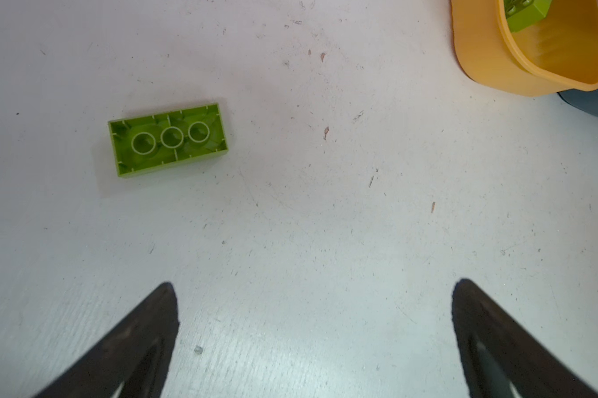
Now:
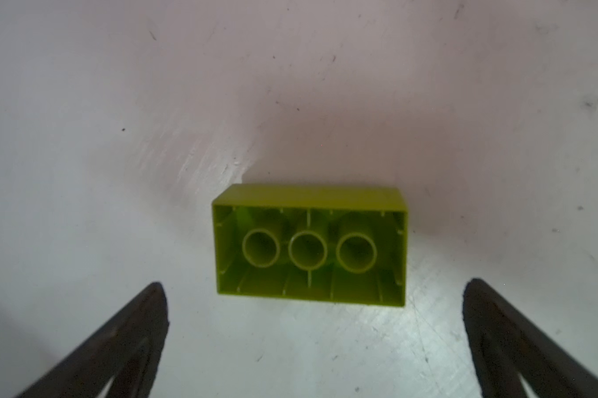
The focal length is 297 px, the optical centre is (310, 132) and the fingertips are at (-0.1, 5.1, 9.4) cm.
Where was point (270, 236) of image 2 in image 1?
[148, 135]
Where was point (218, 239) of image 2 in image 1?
[115, 144]
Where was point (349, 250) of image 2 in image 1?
[194, 132]
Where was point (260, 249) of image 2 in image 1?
[142, 145]
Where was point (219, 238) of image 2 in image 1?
[116, 143]
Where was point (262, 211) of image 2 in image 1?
[141, 123]
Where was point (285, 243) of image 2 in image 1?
[158, 136]
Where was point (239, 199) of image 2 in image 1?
[126, 117]
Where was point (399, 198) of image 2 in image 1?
[215, 106]
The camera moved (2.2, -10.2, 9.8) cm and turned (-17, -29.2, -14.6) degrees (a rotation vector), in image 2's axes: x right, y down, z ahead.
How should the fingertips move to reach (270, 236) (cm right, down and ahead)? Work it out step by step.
In image 1: (148, 135)
Lens distortion: small
With the camera's turn undone = (148, 135) rotated by (17, 29.2, 14.6) degrees = (324, 29)
Parallax in y = 29 - 236 = -207 px
Pixels from centre = 29 - 132 = -103 px
Depth = (focal length × move down - pixels from centre × move ahead) / parallax = (297 × (-10.2) - (-103) × 9.8) / (-207) = (-3029.4 - (-1009.4)) / (-207) = -2020 / (-207) = 9.8 cm
Right of the camera ≈ -1.3 cm
Down from the camera ≈ 3.2 cm
Offset = (right, down, depth) - fingertips = (-1.3, 3.2, 9.8) - (-0.1, 5.1, 9.4) = (-1.2, -1.9, 0.4) cm
Would the fingertips close on that exact spot? maybe
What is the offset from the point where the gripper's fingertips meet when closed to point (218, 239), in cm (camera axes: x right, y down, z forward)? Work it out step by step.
In image 1: (115, 144)
Lens distortion: small
With the camera's turn undone = (115, 144) rotated by (17, 29.2, 14.6) degrees = (297, 32)
Parallax in y = 32 - 239 = -207 px
Pixels from centre = 32 - 132 = -100 px
Depth = (focal length × move down - pixels from centre × move ahead) / parallax = (297 × (-10.2) - (-100) × 9.8) / (-207) = (-3029.4 - (-980)) / (-207) = -2049.4 / (-207) = 9.9 cm
Right of the camera ≈ -3.1 cm
Down from the camera ≈ 3.3 cm
Offset = (right, down, depth) - fingertips = (-3.1, 3.3, 9.9) - (-0.1, 5.1, 9.4) = (-3.0, -1.8, 0.5) cm
Would the fingertips close on that exact spot? maybe
